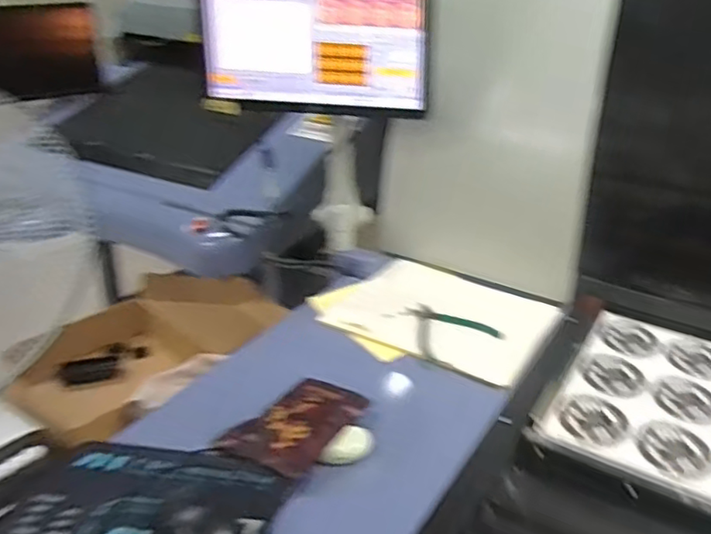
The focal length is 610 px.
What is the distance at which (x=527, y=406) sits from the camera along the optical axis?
0.789m

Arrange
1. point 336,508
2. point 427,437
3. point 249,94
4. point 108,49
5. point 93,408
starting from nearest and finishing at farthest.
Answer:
point 336,508 → point 427,437 → point 249,94 → point 93,408 → point 108,49

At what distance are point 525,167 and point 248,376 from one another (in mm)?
532

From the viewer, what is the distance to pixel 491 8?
0.899 meters

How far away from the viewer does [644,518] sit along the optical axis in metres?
0.645

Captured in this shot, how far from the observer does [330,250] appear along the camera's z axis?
1146 mm

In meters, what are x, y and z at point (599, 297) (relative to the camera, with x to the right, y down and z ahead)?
(0.418, 0.051, 0.999)

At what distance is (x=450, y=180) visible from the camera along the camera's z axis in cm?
100.8

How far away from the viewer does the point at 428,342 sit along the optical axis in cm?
90.8

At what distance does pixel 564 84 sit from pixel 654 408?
509 mm

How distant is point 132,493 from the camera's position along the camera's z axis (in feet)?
2.309

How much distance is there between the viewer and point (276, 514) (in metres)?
0.673

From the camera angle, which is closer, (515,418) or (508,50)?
(515,418)

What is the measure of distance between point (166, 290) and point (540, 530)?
44.30 inches

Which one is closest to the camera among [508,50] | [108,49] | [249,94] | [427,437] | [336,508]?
[336,508]

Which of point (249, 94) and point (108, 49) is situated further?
point (108, 49)

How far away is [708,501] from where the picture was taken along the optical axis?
2.130 ft

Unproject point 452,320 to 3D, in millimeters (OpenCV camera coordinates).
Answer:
(156, 80, 951)

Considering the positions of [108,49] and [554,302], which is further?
[108,49]

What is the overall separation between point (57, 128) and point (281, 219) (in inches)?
42.24

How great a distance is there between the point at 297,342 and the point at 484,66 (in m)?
0.515

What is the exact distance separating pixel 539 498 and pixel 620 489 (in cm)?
9.4

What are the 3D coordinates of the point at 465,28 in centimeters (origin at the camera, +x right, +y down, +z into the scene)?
(17.5, -37.7, 91.2)
